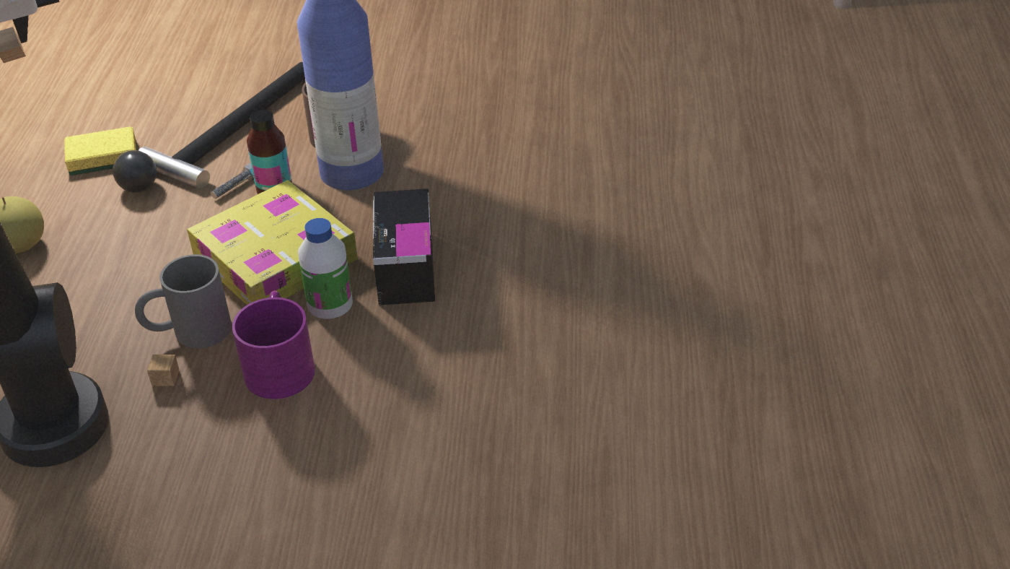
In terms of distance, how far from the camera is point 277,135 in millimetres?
1560

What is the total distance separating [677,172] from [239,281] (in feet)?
1.990

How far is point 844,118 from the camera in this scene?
5.657ft

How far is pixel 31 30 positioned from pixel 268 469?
105.9 centimetres

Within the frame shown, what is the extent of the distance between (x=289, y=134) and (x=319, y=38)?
28.0 centimetres

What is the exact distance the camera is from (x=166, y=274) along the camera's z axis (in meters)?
1.376

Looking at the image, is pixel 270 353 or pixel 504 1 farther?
pixel 504 1

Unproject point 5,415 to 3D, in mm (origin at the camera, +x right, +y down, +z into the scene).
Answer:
(-533, 140, 1280)

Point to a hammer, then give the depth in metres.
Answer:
(221, 132), 1.692 metres

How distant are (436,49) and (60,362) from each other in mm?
888

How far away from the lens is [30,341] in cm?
117.5

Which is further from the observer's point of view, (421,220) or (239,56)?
(239,56)

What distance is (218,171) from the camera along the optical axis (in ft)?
5.440

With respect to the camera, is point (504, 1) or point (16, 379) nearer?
point (16, 379)

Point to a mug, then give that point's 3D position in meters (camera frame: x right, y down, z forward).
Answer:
[278,361], at (-0.246, 0.083, 1.301)

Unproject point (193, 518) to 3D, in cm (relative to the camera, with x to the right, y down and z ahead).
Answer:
(-31.6, 23.7, 121.8)

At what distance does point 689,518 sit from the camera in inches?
47.47

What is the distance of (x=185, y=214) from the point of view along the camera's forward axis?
158.8 centimetres

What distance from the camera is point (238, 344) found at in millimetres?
1302
